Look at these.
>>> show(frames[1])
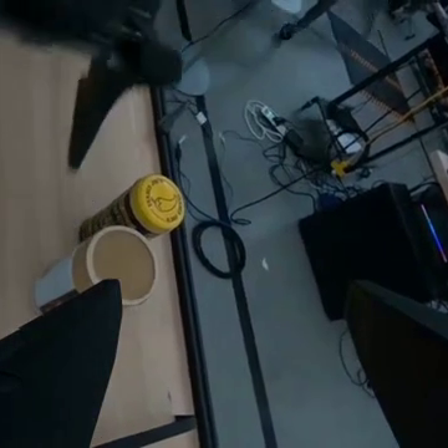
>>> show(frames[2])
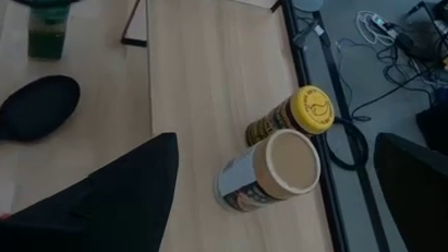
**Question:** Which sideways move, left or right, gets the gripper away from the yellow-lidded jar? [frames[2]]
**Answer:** left

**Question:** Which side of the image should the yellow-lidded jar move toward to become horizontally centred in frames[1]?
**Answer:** right

